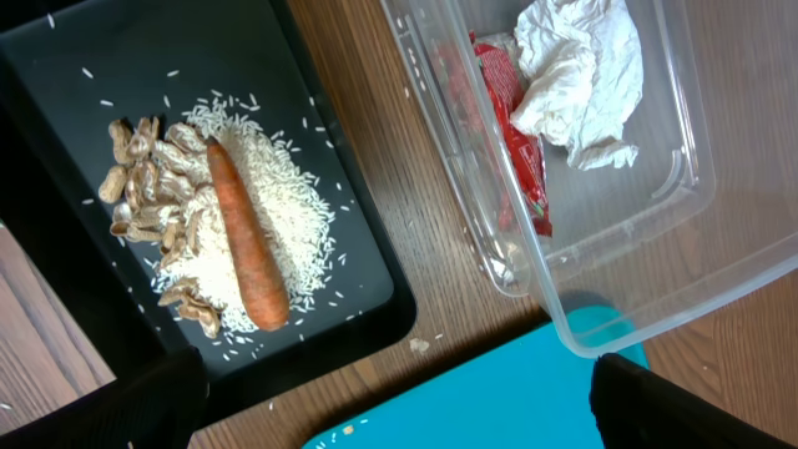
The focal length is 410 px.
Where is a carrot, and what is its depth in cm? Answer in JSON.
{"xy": [264, 294], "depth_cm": 25.6}
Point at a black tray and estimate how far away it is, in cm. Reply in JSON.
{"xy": [233, 49], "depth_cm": 24.6}
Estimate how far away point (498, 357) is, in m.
0.325
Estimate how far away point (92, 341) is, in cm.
23.5
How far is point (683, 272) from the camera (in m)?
0.337
